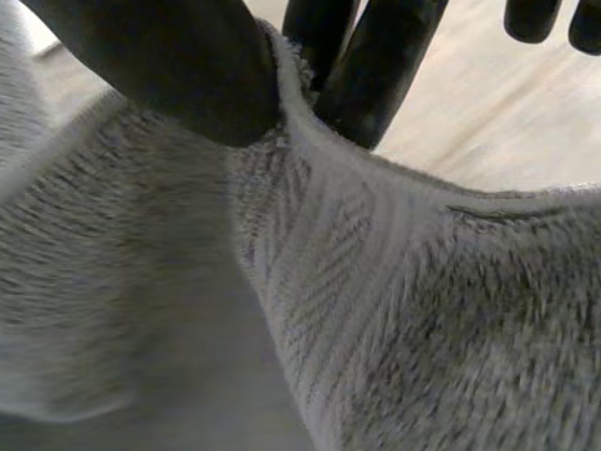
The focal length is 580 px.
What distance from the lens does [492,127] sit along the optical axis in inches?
27.88

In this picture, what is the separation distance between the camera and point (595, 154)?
0.671 metres

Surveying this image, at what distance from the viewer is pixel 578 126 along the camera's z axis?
0.689 metres

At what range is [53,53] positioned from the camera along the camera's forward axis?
3.034 feet

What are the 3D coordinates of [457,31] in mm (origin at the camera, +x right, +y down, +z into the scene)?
(216, -267, 779)

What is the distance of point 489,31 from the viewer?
767mm

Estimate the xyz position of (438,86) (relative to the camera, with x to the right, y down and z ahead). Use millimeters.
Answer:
(182, -184, 751)

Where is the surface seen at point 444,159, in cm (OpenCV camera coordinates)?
(17.7, -8.1, 70.3)

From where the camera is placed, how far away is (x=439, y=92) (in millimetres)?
746

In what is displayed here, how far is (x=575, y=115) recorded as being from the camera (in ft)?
2.278

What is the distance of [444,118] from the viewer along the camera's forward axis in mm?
728

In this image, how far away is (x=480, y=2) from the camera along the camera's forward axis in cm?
78.9
